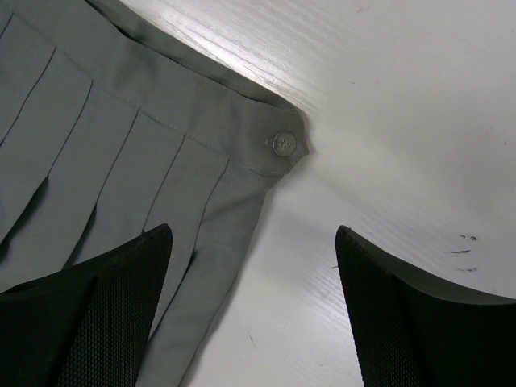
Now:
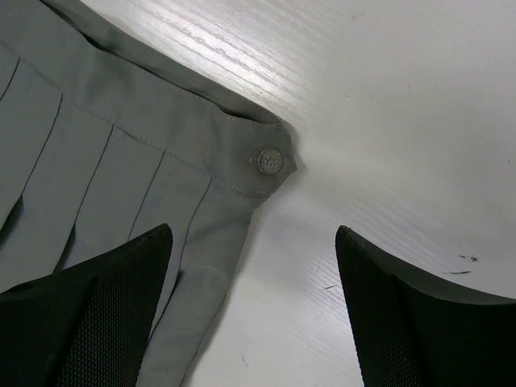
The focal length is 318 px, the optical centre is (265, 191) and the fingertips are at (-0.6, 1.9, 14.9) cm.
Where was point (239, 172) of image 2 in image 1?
[256, 152]
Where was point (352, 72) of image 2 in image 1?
[359, 61]
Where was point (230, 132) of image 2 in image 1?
[248, 115]
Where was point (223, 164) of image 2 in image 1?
[241, 145]
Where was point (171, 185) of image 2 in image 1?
[190, 167]
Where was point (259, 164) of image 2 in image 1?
[274, 146]
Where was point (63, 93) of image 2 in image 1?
[93, 80]
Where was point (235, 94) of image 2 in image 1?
[252, 82]
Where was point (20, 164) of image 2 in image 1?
[48, 146]
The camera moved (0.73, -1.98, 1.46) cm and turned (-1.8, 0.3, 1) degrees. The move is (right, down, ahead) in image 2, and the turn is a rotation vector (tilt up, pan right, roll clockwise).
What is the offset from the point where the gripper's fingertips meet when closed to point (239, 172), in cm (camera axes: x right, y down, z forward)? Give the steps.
Same point in image 1: (256, 152)
Lens distortion: small
Corrected for the turn = (256, 152) rotated by (1.8, -0.3, -1) degrees = (254, 142)
Parallax in y = 142 - 172 = -30 px
Pixels from centre = 142 - 191 = -49 px
Depth = (focal length * move down - pixels from centre * move ahead) / parallax = (318 * (-1.98) - (-49) * 1.46) / (-30) = (-629.64 - (-71.54)) / (-30) = -558.1 / (-30) = 18.6 cm
Right of the camera = (x - centre x) * depth / focal length = (239 - 265) * 18.6 / 318 = -1.5 cm
Down from the camera = (y - centre y) * depth / focal length = (172 - 191) * 18.6 / 318 = -1.1 cm
From the fingertips = (right, down, depth) - fingertips = (-1.5, -1.1, 18.6) - (-0.6, 1.9, 14.9) = (-0.9, -3.0, 3.7) cm
If I closed now, would that point be between the fingertips? no
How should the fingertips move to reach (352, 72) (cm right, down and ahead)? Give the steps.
Same point in image 1: (359, 61)
Lens distortion: small
Corrected for the turn = (359, 61) rotated by (1.8, -0.3, -1) degrees = (356, 48)
Parallax in y = 48 - 72 = -24 px
Pixels from centre = 48 - 191 = -143 px
Depth = (focal length * move down - pixels from centre * move ahead) / parallax = (318 * (-1.98) - (-143) * 1.46) / (-24) = (-629.64 - (-208.78)) / (-24) = -420.86 / (-24) = 17.5 cm
Right of the camera = (x - centre x) * depth / focal length = (352 - 265) * 17.5 / 318 = 4.8 cm
Down from the camera = (y - centre y) * depth / focal length = (72 - 191) * 17.5 / 318 = -6.5 cm
From the fingertips = (right, down, depth) - fingertips = (4.8, -6.5, 17.5) - (-0.6, 1.9, 14.9) = (5.4, -8.4, 2.6) cm
If I closed now, would that point be between the fingertips? no
